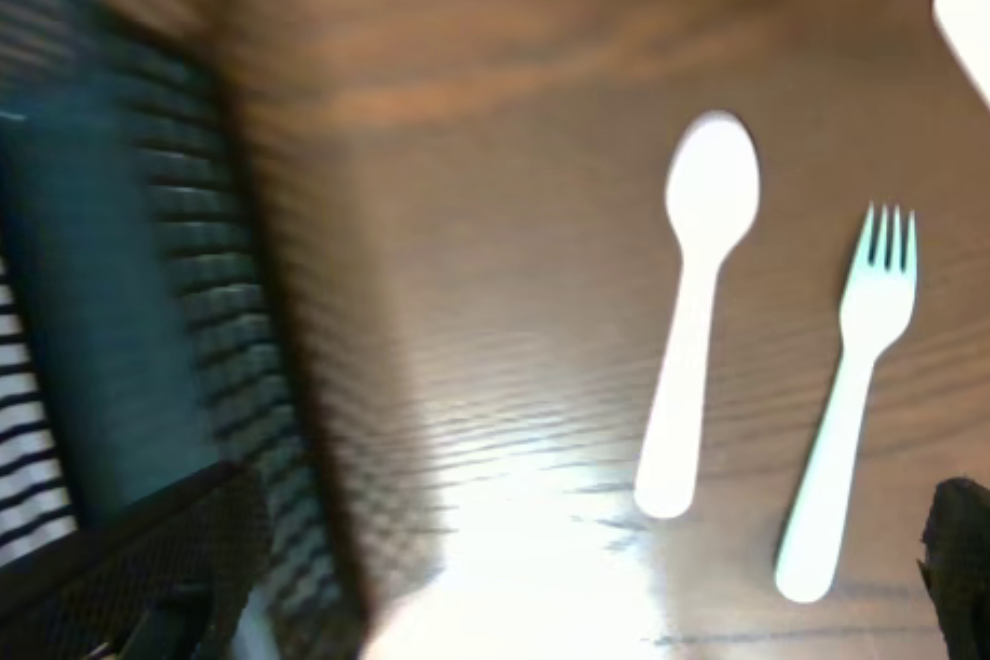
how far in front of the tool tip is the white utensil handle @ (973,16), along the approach 0.207 m
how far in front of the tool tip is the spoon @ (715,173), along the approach 0.193 m
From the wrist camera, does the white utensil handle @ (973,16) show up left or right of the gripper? Right
